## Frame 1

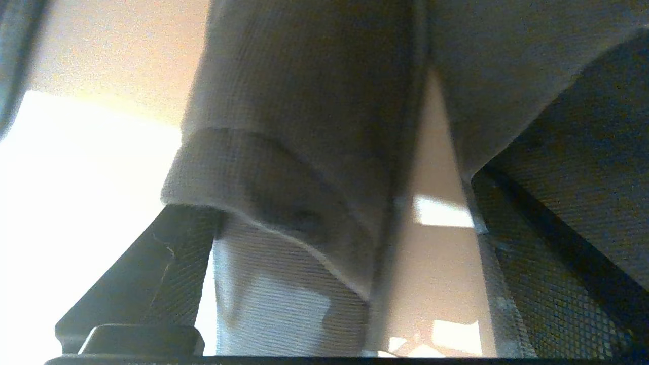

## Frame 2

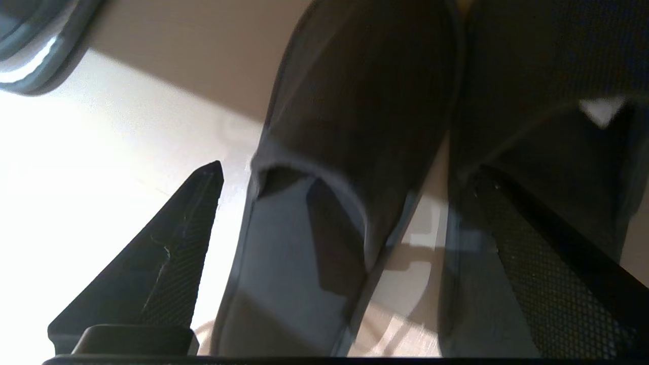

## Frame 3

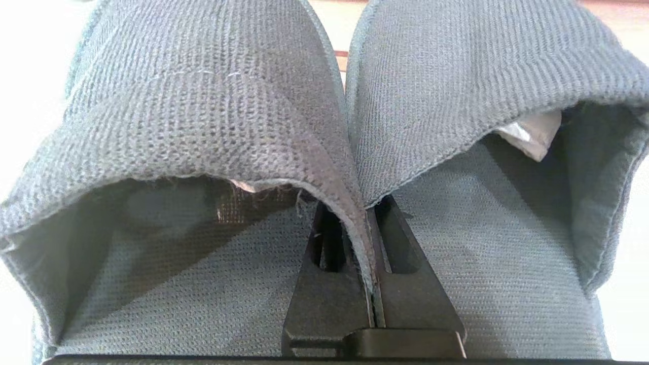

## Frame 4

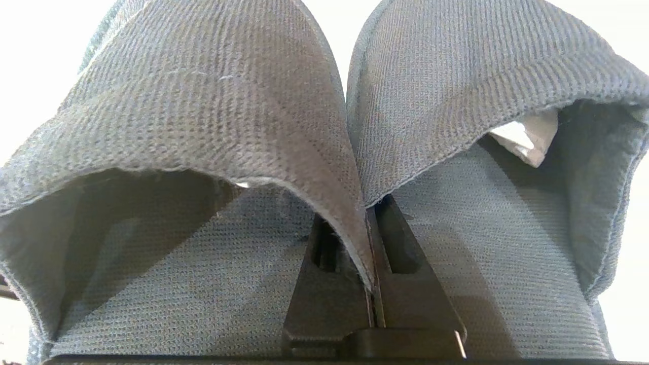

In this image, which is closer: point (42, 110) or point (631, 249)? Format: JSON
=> {"answer": "point (631, 249)"}
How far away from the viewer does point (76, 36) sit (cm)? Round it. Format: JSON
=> {"answer_cm": 50}
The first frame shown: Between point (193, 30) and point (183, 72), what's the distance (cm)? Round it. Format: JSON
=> {"answer_cm": 2}
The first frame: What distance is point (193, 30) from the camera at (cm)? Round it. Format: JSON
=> {"answer_cm": 16}
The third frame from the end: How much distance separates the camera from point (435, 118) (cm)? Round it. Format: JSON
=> {"answer_cm": 18}
